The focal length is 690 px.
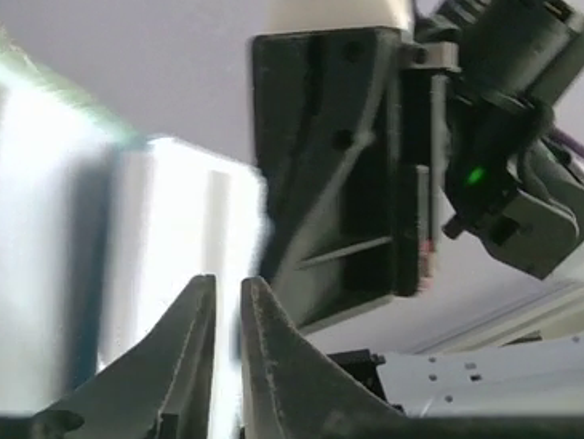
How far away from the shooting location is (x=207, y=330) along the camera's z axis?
4.87 inches

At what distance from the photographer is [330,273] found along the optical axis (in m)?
0.25

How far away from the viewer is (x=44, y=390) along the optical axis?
14.5 cm

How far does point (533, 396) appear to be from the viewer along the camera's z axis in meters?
0.48

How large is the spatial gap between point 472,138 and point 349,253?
13.8 cm

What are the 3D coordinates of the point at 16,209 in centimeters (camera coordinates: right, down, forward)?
(-5.7, -0.2, 13.8)

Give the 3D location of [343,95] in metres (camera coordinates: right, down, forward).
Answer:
(0.017, -0.044, 0.245)

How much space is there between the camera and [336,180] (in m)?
0.23

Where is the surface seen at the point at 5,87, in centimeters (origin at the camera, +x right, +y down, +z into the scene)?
(-5.8, -2.7, 13.4)

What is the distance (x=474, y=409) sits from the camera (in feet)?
1.56

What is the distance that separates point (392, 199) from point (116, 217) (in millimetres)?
124

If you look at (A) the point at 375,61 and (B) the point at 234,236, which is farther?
(A) the point at 375,61

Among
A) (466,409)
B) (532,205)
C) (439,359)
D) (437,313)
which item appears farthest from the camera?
(437,313)

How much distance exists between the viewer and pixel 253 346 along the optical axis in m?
0.10

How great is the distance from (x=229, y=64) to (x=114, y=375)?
611 millimetres

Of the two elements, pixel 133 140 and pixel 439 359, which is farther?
pixel 439 359

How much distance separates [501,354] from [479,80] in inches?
10.10

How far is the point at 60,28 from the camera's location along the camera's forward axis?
0.63m

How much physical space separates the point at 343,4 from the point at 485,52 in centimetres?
8.2

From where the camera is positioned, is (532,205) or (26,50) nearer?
(532,205)

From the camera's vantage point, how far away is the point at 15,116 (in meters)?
0.14

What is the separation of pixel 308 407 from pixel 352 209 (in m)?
0.18

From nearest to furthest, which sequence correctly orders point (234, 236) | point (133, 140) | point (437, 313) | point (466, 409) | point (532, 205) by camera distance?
point (133, 140), point (234, 236), point (532, 205), point (466, 409), point (437, 313)
